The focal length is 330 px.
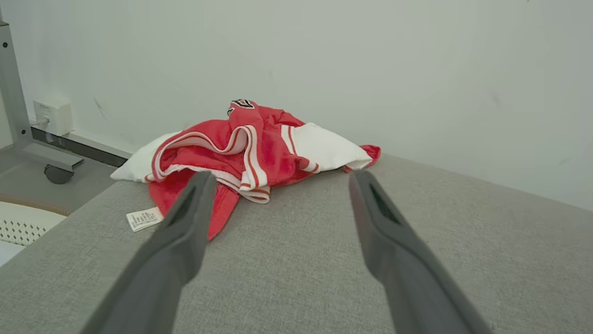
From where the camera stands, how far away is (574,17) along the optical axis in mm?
515

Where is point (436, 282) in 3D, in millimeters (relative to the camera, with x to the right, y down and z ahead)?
(27, 22, 70)

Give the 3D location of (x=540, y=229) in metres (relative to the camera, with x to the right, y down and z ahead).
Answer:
(0.251, 0.064, 0.368)

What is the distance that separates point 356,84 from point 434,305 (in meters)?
0.612

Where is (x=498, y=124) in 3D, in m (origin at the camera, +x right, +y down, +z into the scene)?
(0.360, -0.077, 0.618)

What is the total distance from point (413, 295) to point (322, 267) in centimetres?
20.9

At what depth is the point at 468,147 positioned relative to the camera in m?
0.651

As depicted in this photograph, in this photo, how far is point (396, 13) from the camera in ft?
1.871

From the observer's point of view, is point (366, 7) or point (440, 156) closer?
point (366, 7)

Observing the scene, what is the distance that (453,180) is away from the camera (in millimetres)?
441

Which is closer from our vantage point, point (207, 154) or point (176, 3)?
point (207, 154)

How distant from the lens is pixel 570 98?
0.572 meters

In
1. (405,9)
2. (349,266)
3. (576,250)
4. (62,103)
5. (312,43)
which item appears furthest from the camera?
(62,103)

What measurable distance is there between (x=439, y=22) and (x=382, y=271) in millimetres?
592

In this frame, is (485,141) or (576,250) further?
(485,141)

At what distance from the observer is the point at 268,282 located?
25.5 cm

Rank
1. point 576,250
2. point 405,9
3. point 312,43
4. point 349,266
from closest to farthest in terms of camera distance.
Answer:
point 349,266 → point 576,250 → point 405,9 → point 312,43

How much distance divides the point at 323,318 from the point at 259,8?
1.855 ft

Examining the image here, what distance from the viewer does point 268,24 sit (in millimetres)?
630

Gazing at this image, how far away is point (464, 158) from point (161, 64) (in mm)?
666

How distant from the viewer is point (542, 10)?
20.50 inches

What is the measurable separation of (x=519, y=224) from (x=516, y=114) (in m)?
0.320

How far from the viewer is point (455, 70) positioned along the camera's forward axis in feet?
1.942
